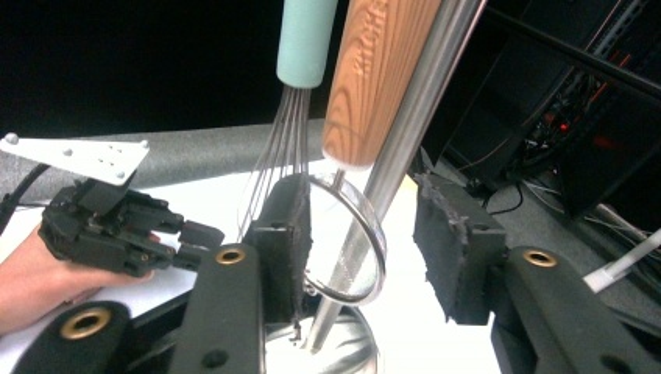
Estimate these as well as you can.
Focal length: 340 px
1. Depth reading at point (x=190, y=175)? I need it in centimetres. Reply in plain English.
I'd estimate 123.3 cm.
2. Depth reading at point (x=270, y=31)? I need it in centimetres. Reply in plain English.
I'd estimate 122.3 cm.
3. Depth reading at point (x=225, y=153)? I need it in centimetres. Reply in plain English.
I'd estimate 134.8 cm.
